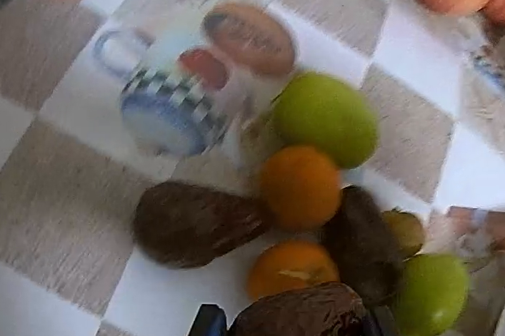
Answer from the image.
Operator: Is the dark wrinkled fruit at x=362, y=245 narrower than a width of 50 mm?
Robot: Yep
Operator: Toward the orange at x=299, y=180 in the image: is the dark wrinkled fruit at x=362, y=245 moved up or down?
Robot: Up
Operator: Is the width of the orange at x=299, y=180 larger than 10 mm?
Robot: Yep
